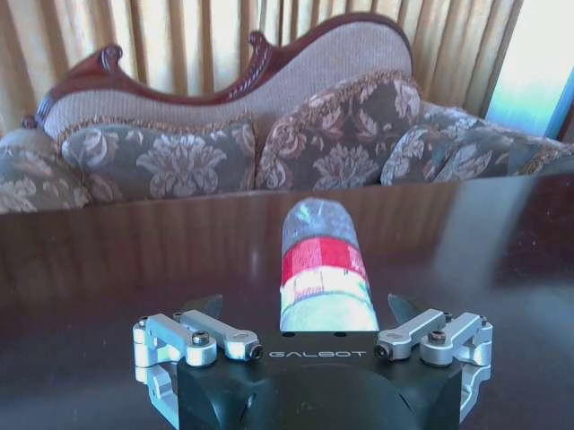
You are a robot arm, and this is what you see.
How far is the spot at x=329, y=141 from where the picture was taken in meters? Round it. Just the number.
1.4
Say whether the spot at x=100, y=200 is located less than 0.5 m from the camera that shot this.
no
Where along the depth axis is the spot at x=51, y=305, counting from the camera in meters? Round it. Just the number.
0.3
